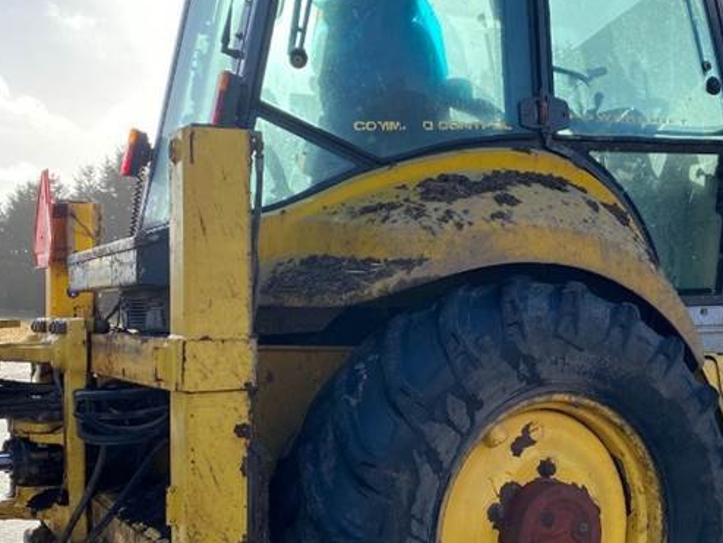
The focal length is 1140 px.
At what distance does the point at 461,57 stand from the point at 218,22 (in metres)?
0.83

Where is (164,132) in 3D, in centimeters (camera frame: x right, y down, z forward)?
(-67, -48, 403)

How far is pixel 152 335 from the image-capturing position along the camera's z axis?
3199mm

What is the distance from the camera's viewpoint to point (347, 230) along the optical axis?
2965mm

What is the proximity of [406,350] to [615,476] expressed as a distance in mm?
758

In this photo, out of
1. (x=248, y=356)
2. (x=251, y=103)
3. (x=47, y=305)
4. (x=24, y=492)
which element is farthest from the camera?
(x=47, y=305)

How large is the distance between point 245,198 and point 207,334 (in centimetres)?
33

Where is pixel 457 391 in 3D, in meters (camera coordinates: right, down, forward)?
(0.23, 0.29, 2.72)

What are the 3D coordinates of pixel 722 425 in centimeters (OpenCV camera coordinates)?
(111, 47, 342)

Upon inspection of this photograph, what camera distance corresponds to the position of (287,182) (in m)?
3.18

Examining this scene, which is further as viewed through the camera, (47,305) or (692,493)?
(47,305)

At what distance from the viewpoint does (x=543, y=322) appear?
2816 mm

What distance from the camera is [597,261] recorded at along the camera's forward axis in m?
3.00

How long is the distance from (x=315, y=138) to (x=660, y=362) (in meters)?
1.12

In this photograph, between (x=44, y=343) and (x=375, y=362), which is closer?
(x=375, y=362)

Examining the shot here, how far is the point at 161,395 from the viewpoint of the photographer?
121 inches

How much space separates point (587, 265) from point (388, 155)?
2.09ft

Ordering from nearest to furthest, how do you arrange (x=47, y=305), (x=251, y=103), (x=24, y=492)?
1. (x=251, y=103)
2. (x=24, y=492)
3. (x=47, y=305)

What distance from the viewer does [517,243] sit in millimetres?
2886

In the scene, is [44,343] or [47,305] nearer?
[44,343]

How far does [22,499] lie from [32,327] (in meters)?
0.91

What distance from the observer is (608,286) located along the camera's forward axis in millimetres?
3131

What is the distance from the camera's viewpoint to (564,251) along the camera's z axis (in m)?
2.95
